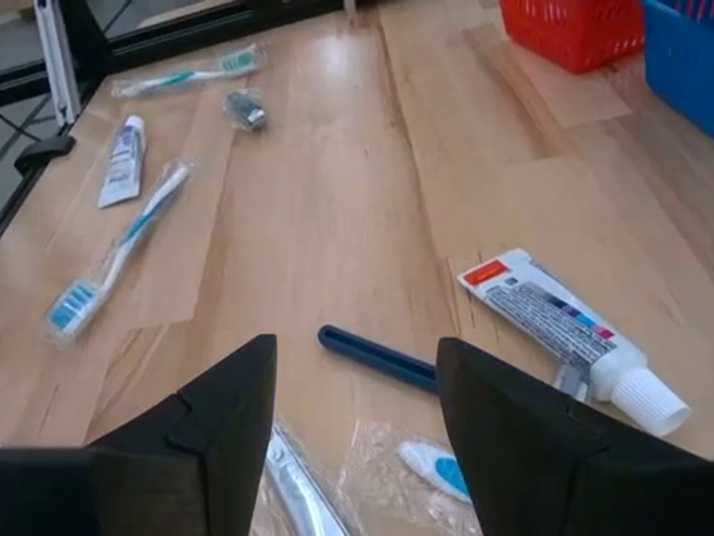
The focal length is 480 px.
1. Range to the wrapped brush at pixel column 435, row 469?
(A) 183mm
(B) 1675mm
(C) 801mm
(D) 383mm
A
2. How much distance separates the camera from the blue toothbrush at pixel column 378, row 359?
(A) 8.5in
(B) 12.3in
A
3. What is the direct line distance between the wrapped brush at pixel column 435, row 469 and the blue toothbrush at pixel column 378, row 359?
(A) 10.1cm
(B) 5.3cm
B
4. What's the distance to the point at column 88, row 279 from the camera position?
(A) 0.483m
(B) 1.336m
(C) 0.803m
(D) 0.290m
D
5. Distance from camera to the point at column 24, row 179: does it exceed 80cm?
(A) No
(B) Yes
A
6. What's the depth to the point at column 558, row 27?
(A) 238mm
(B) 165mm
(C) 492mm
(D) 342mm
D
